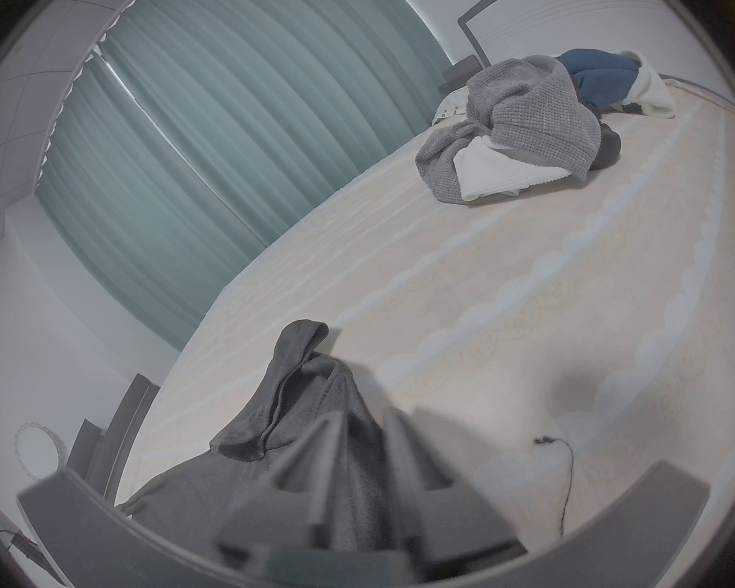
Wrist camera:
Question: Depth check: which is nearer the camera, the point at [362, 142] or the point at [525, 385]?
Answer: The point at [525, 385]

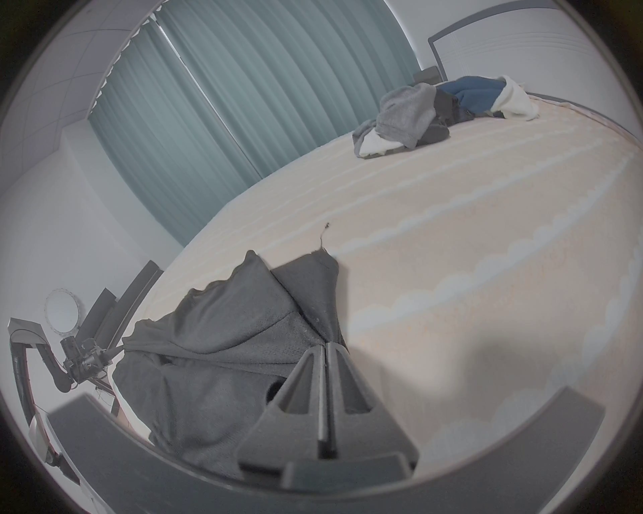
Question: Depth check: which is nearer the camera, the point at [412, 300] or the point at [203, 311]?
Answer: The point at [412, 300]

